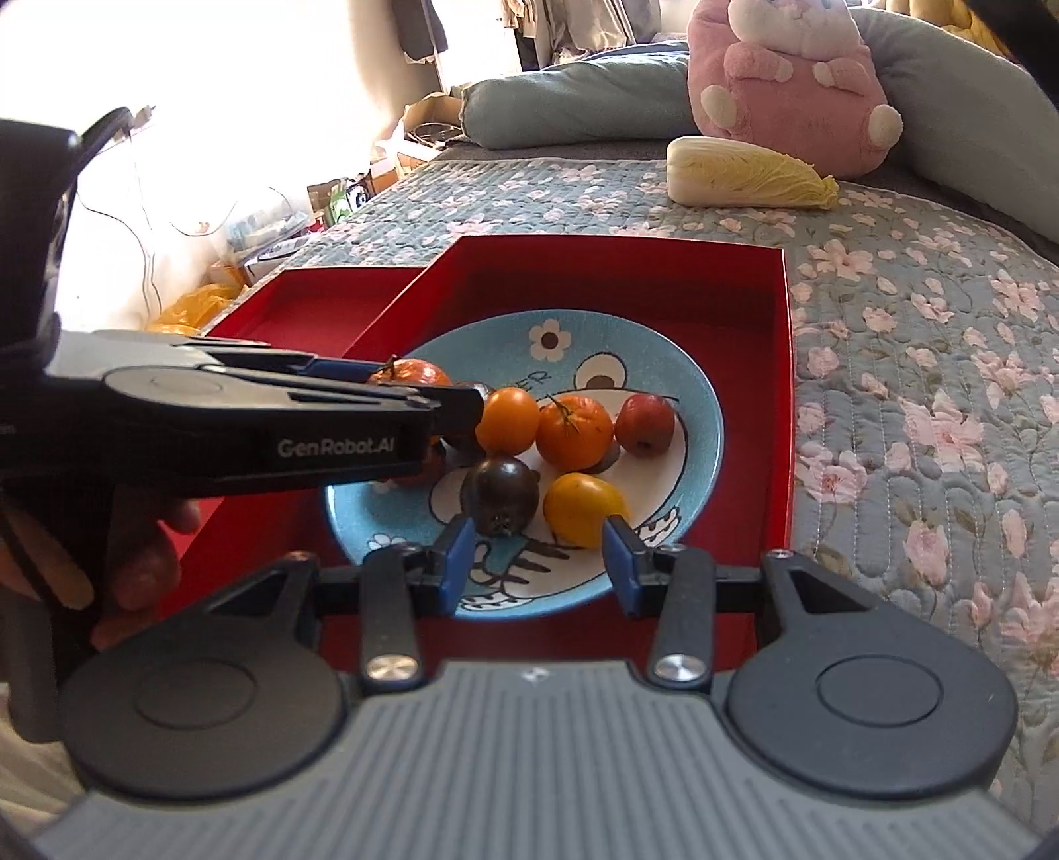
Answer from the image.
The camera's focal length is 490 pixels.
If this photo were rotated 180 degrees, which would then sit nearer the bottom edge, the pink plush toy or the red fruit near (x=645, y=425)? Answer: the pink plush toy
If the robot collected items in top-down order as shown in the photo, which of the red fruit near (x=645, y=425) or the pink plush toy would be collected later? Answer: the red fruit
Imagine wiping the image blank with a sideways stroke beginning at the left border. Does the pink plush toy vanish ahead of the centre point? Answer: no
